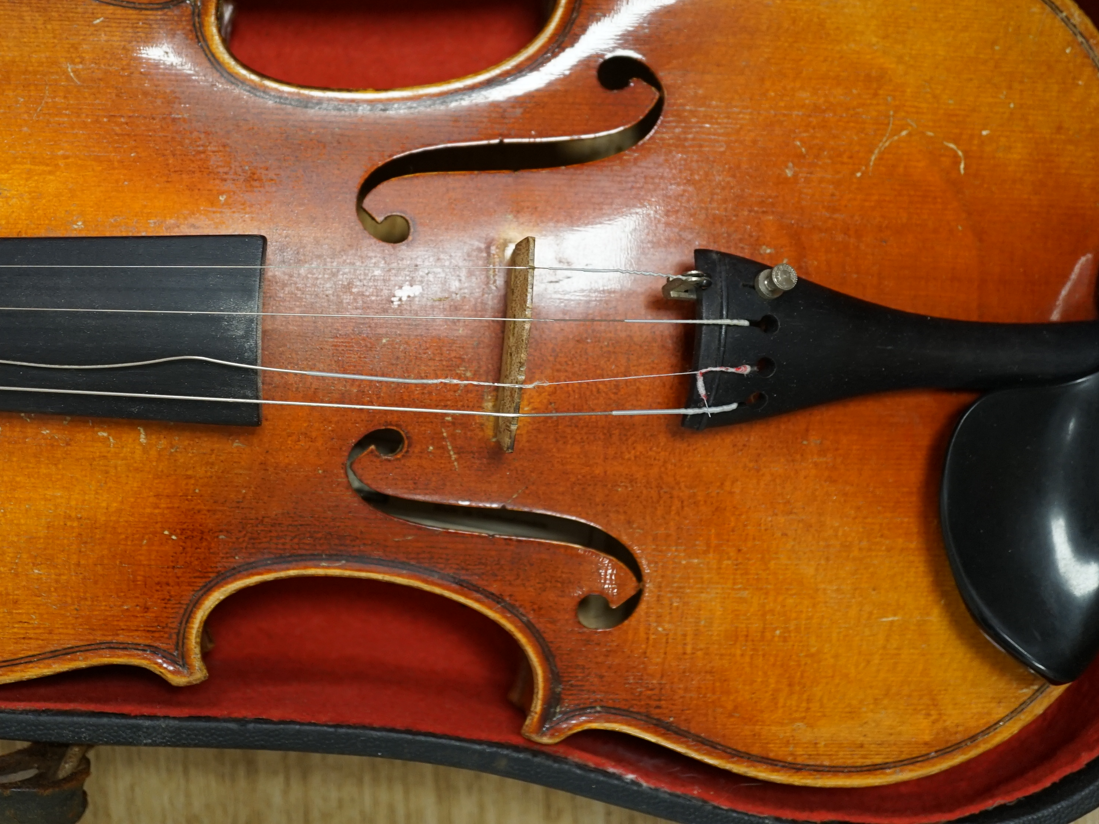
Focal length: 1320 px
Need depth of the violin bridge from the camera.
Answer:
Roughly 0.281 meters.
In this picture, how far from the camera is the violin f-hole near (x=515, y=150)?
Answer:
Roughly 0.296 meters.
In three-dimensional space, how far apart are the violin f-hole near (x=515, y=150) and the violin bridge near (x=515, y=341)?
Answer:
Roughly 0.046 meters.
